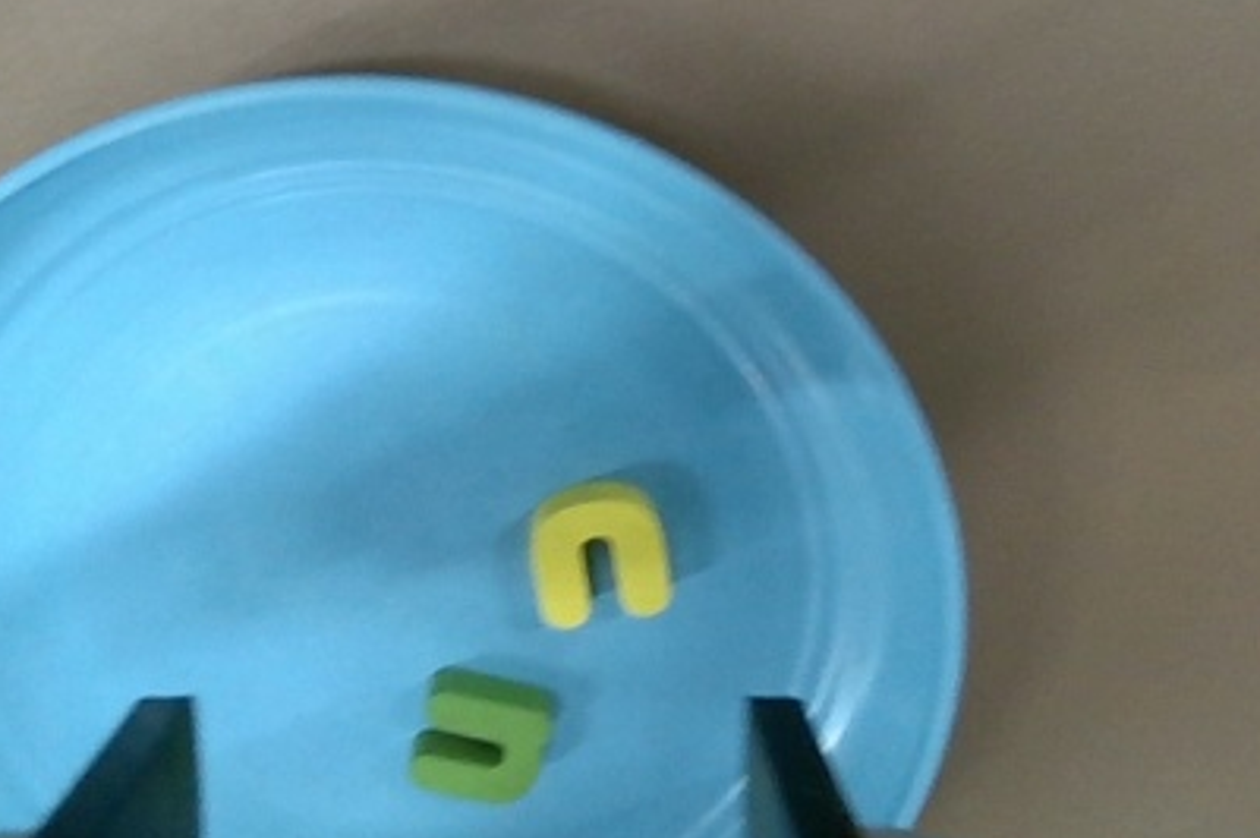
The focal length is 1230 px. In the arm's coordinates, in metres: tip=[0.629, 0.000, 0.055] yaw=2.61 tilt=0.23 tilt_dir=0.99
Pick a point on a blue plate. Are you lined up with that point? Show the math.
Blue plate: pixel (212, 411)
Where the gripper would land: (493, 532)
Gap right in the picture ≈ -0.048 m
Gap up in the picture ≈ 0.025 m
Picture right, in the arm's axes = (cos(yaw), sin(yaw)) = (cos(2.61), sin(2.61)) = (-0.862, 0.507)
Picture up, in the arm's axes = (-sin(yaw), cos(yaw)) = (-0.507, -0.862)
Move = gap right × picture right + gap up × picture up = -0.048 × (-0.862, 0.507) + 0.025 × (-0.507, -0.862) = (0.029, -0.046) m
Target = tip + move = (0.629, 0.000) + (0.029, -0.046) = (0.658, -0.046) m
Length of the move = √(0.029² + (-0.046)²) = 0.054 m
Lined up (within 0.02 m)? 0.054 ≥ 0.02, so no
